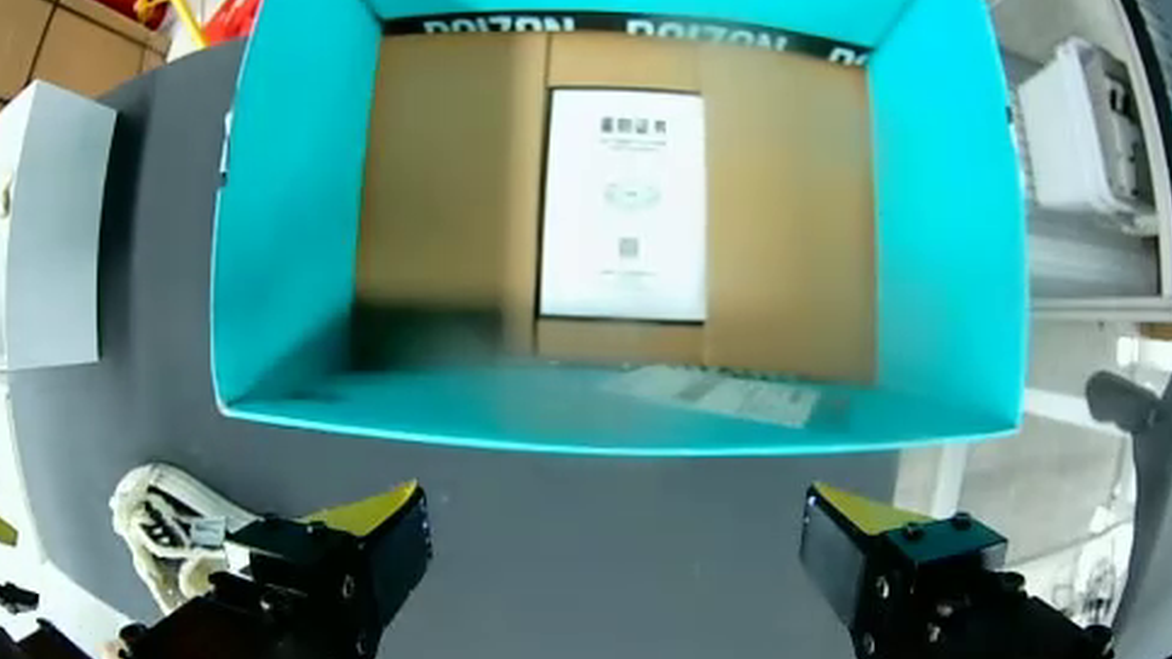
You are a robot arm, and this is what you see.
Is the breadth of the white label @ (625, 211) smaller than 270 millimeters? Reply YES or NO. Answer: YES
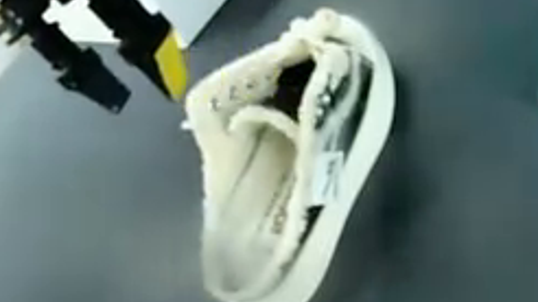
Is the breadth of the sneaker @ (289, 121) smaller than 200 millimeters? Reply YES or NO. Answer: YES
